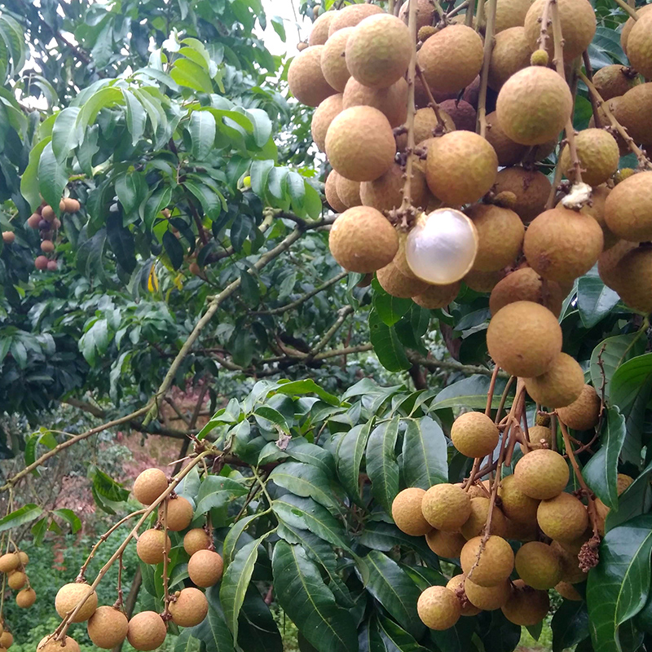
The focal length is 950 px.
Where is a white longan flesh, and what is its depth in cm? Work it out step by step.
Pixel: (442, 247)
Edges: (423, 279), (461, 213)
Size in the image = √((461 - 423)² + (279 - 213)²) = 76 px
Real size ≈ 2.6 cm
Distance = focal length × real size / size in the image = 950 × 2.6 / 76 = 32.5 cm
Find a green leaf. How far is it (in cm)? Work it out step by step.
Pixel: (607, 460)
Edges: (601, 500), (615, 407)
Size in the image = √((615 - 601)² + (500 - 407)²) = 94 px
Real size ≈ 4.1 cm
Distance = focal length × real size / size in the image = 950 × 4.1 / 94 = 41.4 cm
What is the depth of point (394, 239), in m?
0.335
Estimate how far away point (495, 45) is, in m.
0.378
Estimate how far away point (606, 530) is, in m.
0.431
